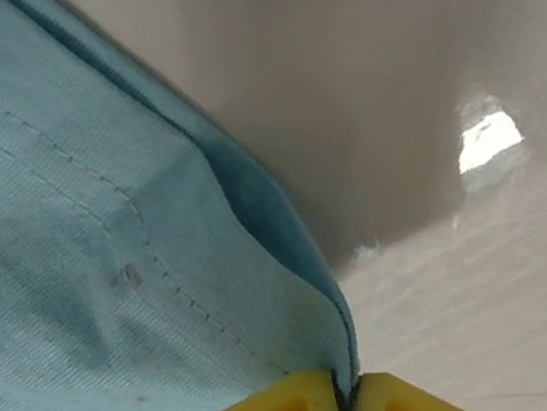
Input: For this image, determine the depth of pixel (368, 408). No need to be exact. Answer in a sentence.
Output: The camera sees pixel (368, 408) at a depth of 80 mm.
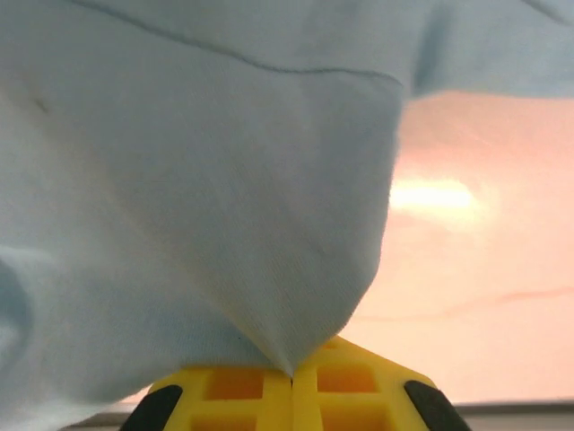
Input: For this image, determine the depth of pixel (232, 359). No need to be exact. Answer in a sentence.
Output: The camera sees pixel (232, 359) at a depth of 73 mm.
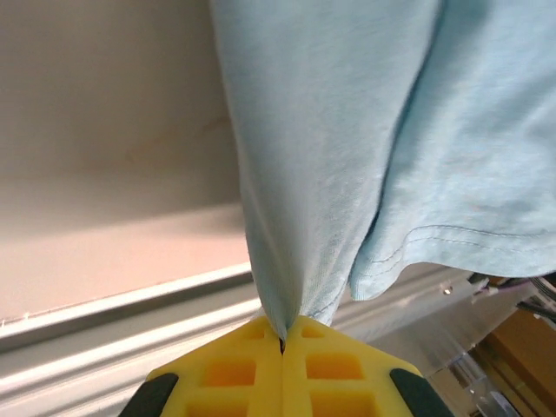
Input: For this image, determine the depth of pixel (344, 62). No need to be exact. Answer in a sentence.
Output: The camera sees pixel (344, 62) at a depth of 89 mm.
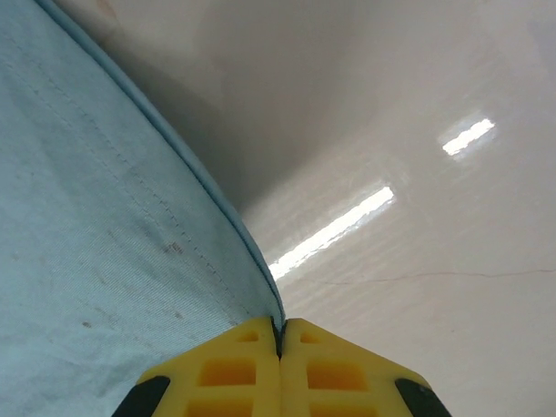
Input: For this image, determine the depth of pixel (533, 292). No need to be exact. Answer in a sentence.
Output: The camera sees pixel (533, 292) at a depth of 138 mm.
